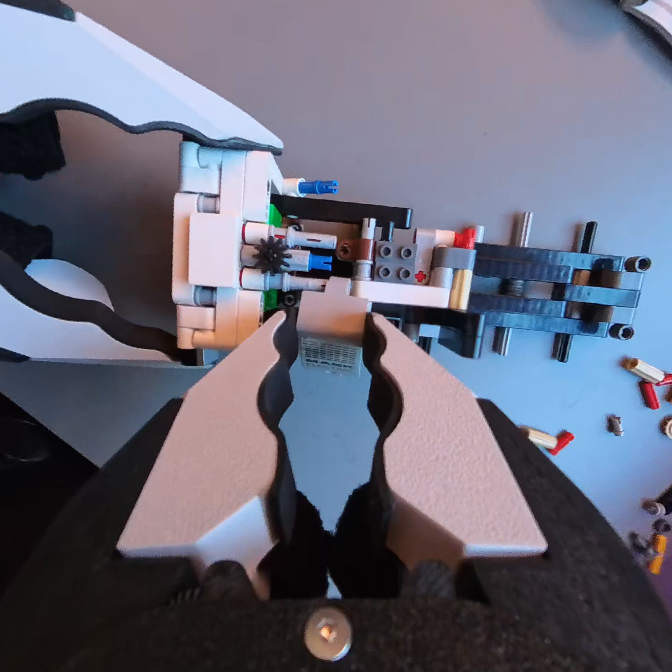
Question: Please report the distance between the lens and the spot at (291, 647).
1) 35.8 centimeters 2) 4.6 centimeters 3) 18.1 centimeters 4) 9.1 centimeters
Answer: 2) 4.6 centimeters

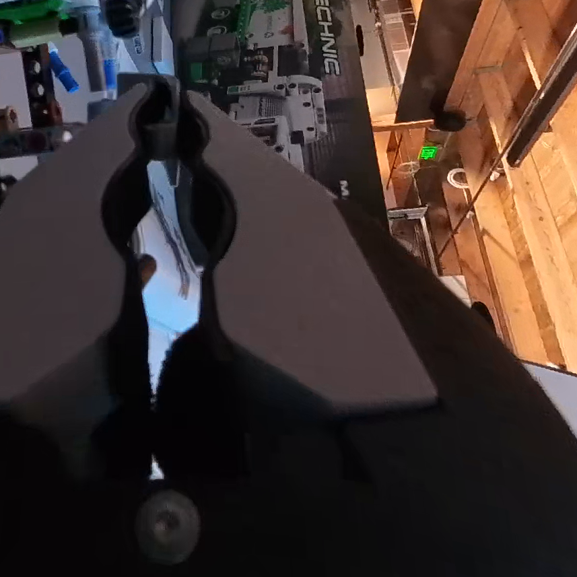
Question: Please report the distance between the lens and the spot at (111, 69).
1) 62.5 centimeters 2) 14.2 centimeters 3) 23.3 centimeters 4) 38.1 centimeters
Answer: 2) 14.2 centimeters

